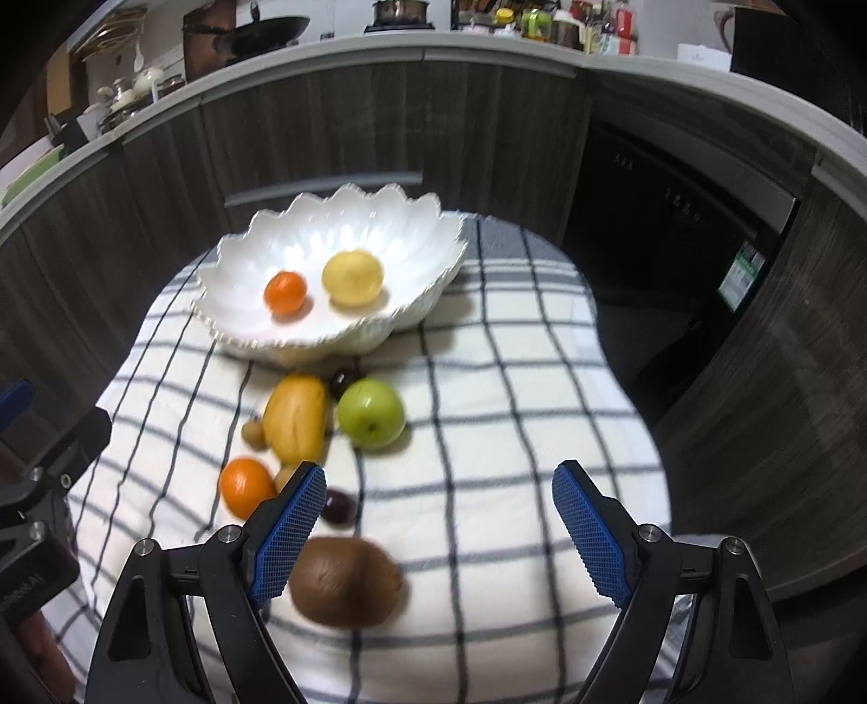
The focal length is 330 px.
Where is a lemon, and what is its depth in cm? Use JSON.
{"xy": [350, 274], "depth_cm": 28.3}
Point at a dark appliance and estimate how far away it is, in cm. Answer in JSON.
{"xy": [675, 233], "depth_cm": 38.4}
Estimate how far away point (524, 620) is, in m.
0.159
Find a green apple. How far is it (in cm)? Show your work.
Pixel: (371, 416)
Edge pixels: (349, 386), (393, 441)
Apparent size = √((393 − 349)² + (441 − 386)²) = 70 px
Physical size ≈ 4.8 cm
Distance = focal length × physical size / apparent size = 330 × 4.8 / 70 = 22.6 cm
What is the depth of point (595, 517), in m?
0.078
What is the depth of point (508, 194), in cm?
78.5
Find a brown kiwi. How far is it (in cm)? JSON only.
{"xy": [344, 582], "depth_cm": 13.6}
